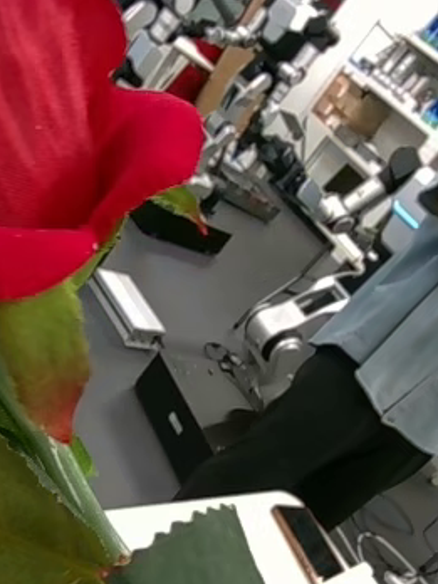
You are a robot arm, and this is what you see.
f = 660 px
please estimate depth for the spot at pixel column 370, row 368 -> 1.19 m
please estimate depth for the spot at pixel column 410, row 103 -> 5.51 m
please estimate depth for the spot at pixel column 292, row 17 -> 3.58 m
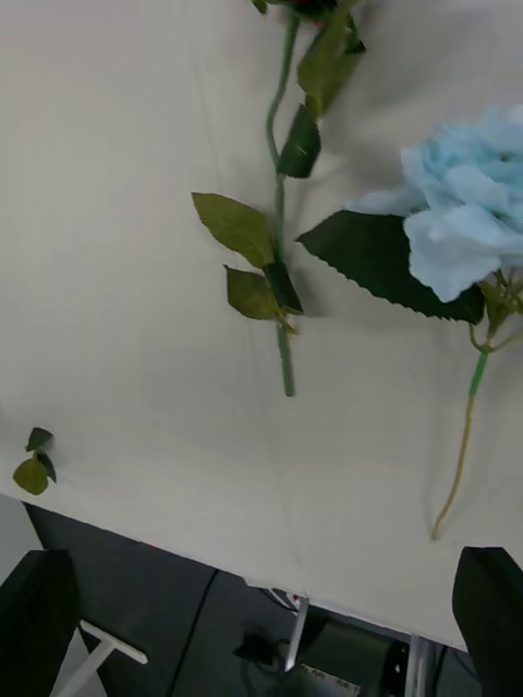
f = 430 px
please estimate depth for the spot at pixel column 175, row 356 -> 0.39 m
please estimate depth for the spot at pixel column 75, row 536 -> 2.38 m
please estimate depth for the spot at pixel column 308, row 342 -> 0.31 m
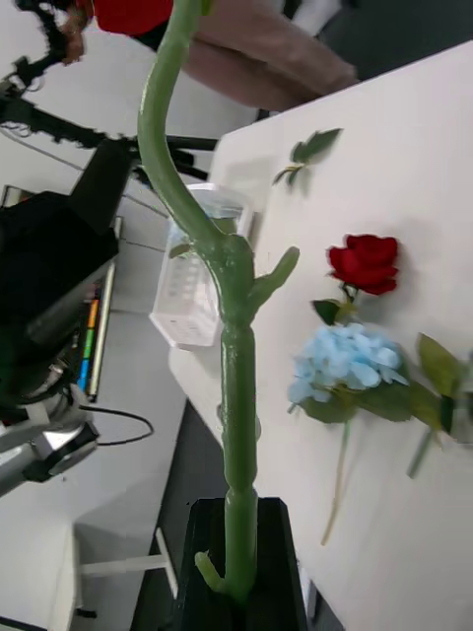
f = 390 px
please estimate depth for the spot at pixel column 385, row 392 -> 0.47 m
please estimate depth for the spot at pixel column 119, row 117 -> 2.32 m
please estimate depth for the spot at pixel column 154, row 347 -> 2.74 m
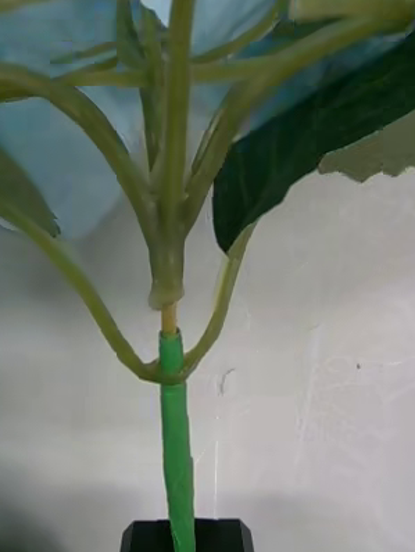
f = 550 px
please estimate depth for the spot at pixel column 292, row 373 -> 0.13 m
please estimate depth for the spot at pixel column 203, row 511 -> 0.13 m
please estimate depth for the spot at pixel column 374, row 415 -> 0.13 m
